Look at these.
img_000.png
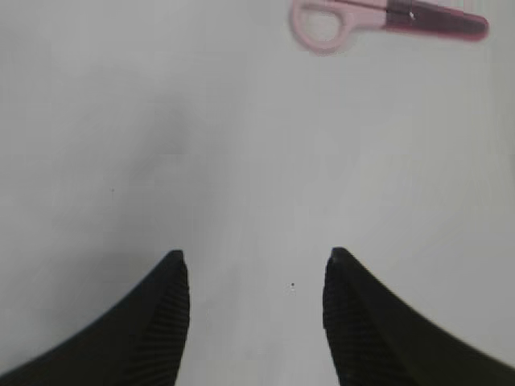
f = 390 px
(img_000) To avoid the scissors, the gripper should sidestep left.
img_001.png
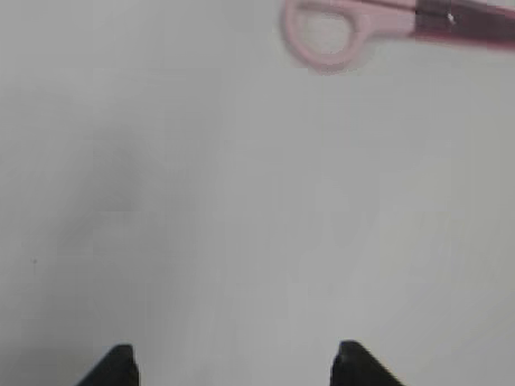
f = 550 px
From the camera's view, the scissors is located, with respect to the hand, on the right.
